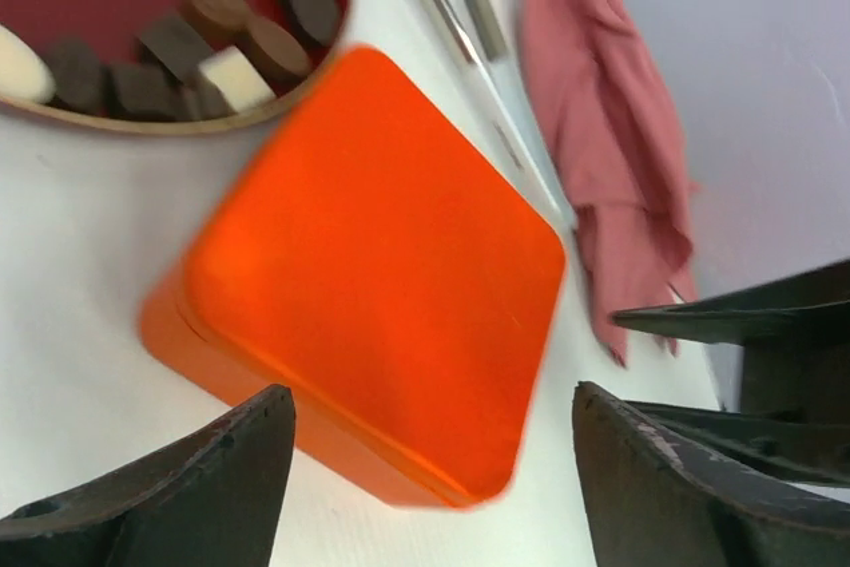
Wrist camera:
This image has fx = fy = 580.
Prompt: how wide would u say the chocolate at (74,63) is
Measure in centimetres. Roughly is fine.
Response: about 2 cm

